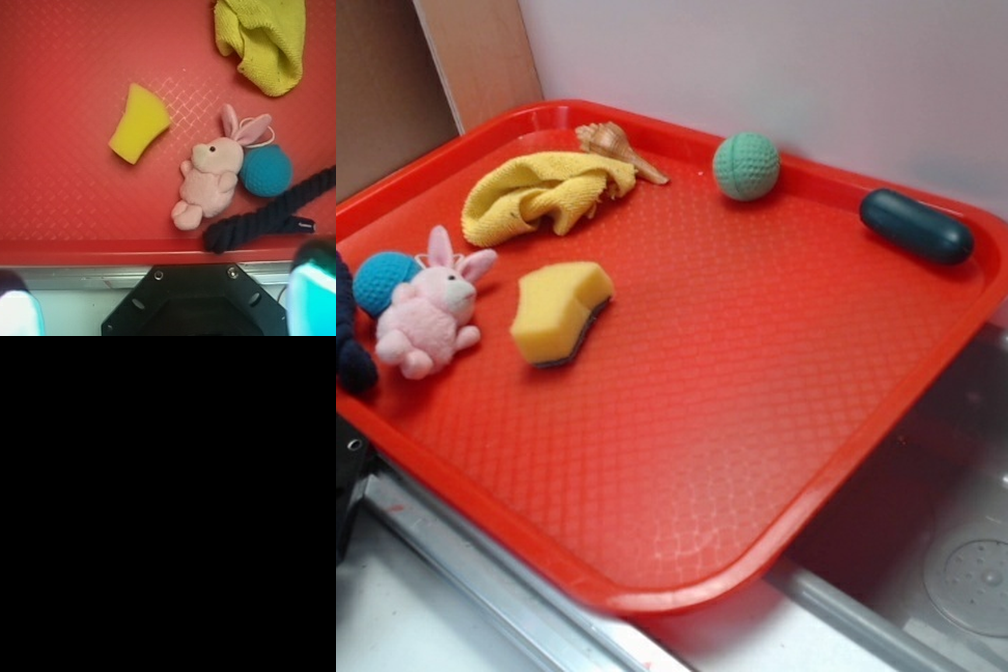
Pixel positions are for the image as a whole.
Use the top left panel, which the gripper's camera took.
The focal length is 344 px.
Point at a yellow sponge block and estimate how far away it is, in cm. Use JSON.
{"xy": [136, 124], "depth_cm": 28.2}
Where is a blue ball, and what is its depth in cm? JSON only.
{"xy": [266, 170], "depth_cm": 27.0}
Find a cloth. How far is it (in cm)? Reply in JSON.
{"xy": [265, 35], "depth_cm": 28.6}
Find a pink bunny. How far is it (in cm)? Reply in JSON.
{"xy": [213, 170], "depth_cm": 27.0}
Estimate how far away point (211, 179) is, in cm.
27.0
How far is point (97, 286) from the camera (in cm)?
28.9
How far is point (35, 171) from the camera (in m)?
0.291
